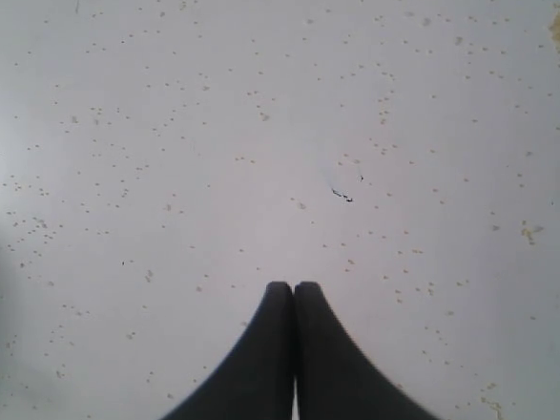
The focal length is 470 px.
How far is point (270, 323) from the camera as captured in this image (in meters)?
0.10

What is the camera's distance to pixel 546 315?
25.5cm

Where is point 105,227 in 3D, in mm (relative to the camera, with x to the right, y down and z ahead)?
(-129, 13, 351)

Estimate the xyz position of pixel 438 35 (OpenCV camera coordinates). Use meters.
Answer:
(0.096, -0.105, 0.282)

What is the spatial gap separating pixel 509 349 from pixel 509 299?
0.03 metres

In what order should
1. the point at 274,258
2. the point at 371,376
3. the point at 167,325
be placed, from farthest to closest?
the point at 167,325
the point at 274,258
the point at 371,376

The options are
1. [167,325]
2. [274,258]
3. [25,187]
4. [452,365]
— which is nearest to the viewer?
[452,365]

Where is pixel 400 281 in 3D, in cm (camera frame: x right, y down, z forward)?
(7.1, 4.2, 28.1)

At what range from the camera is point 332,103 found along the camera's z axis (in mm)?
300

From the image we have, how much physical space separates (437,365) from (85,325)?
245mm

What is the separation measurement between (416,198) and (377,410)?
8.94 inches

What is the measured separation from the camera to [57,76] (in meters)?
0.37

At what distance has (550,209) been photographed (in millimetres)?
257

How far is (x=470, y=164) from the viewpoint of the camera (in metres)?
0.27

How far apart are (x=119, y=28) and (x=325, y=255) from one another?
0.23 metres

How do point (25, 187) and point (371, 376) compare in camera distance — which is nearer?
point (371, 376)

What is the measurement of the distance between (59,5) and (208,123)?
0.564 feet

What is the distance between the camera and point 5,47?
15.50 inches

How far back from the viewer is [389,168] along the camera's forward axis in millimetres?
286

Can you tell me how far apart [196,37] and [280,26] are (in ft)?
0.21

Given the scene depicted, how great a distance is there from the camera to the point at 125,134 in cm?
35.0

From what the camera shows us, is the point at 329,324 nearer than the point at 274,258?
Yes

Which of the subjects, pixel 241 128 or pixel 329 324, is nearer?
pixel 329 324
